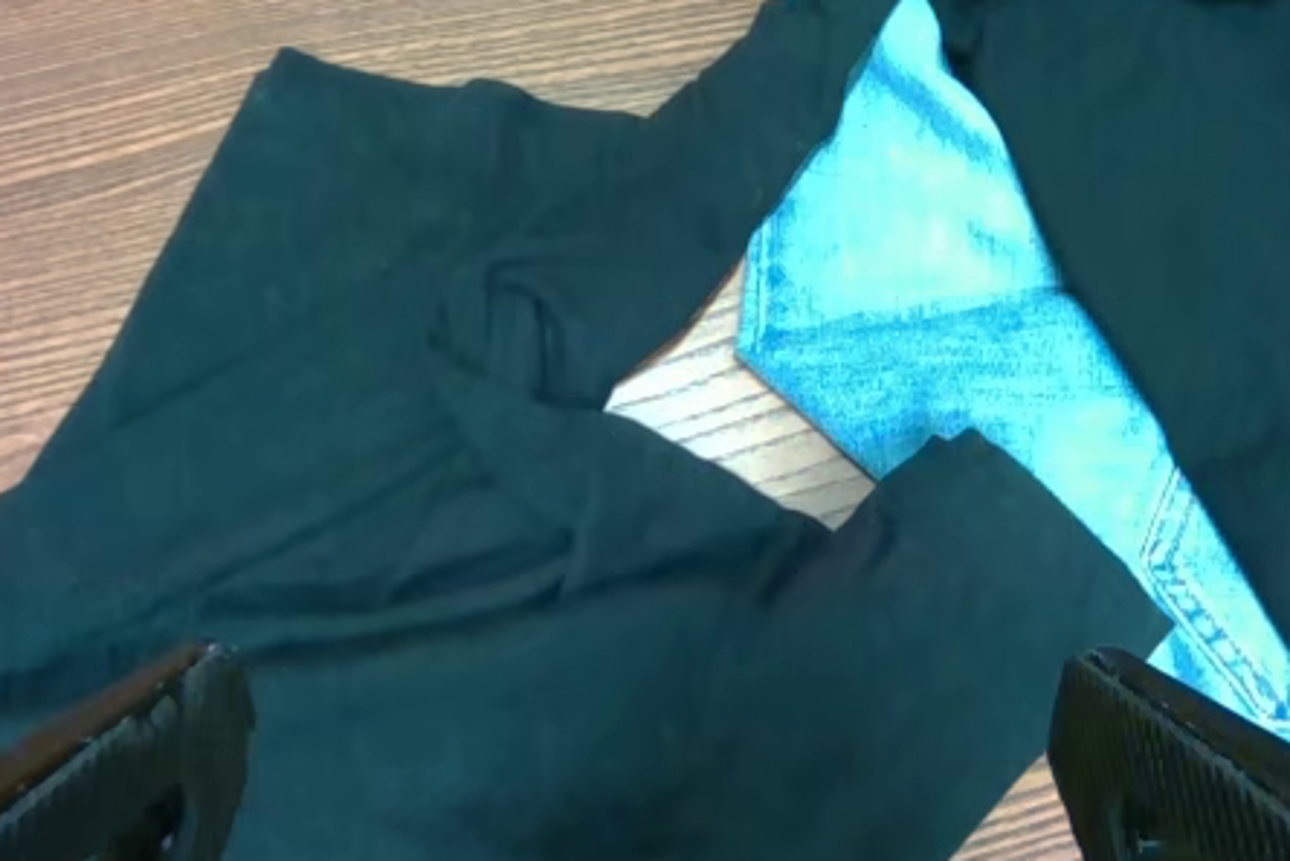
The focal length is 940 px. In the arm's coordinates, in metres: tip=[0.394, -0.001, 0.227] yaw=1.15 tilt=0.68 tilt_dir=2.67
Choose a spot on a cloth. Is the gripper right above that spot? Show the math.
Cloth: pixel (604, 674)
Spot straight below the gripper: (623, 619)
Error right in the image: about -0.007 m
Error up in the image: about -0.017 m
Image right, in the arm's axes = (cos(yaw), sin(yaw)) = (cos(1.15), sin(1.15)) = (0.408, 0.913)
Image up, in the arm's axes = (-sin(yaw), cos(yaw)) = (-0.913, 0.408)
Move = error right * image right + error up * image up = -0.007 * (0.408, 0.913) + (-0.017) * (-0.913, 0.408) = (0.013, -0.013) m
New position = tip + move = (0.394, -0.001) + (0.013, -0.013) = (0.407, -0.014) m
Length of the move = sqrt(0.013^2 + (-0.013)^2) = 0.018 m
Lined up (within 0.02 m)? 0.018 < 0.02, so yes
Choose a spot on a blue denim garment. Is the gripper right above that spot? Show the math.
Blue denim garment: pixel (920, 337)
Spot straight below the gripper: (623, 619)
Error right in the image: about 0.104 m
Error up in the image: about 0.097 m
Image right, in the arm's axes = (cos(yaw), sin(yaw)) = (cos(1.15), sin(1.15)) = (0.408, 0.913)
Image up, in the arm's axes = (-sin(yaw), cos(yaw)) = (-0.913, 0.408)
Move = error right * image right + error up * image up = 0.104 * (0.408, 0.913) + 0.097 * (-0.913, 0.408) = (-0.046, 0.135) m
New position = tip + move = (0.394, -0.001) + (-0.046, 0.135) = (0.348, 0.134) m
Length of the move = sqrt((-0.046)^2 + 0.135^2) = 0.143 m
Lined up (within 0.02 m)? 0.143 >= 0.02, so no
